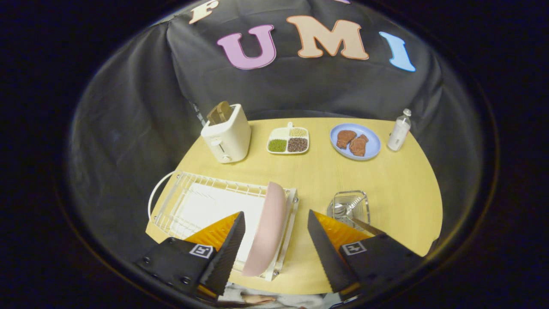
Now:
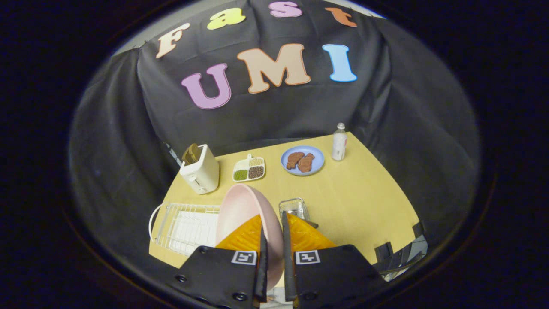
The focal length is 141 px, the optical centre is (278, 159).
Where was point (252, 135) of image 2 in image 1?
[295, 104]
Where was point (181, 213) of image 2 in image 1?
[194, 187]
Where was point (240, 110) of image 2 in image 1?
[286, 74]
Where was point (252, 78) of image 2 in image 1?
[303, 42]
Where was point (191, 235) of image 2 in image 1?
[199, 217]
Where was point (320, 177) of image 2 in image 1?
[373, 165]
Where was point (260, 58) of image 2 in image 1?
[314, 25]
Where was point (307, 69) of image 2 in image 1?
[365, 47]
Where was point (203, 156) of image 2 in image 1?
[233, 116]
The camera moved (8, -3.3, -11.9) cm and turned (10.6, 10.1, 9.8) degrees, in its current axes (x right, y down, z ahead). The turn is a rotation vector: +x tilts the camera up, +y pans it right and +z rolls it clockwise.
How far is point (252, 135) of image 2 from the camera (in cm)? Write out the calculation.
Match in image 1: (295, 104)
Lens distortion: too large to triangulate
Estimated depth ≈ 89.3 cm
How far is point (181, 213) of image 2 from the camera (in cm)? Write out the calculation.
Match in image 1: (194, 187)
Lens distortion: too large to triangulate
Estimated depth ≈ 48.8 cm
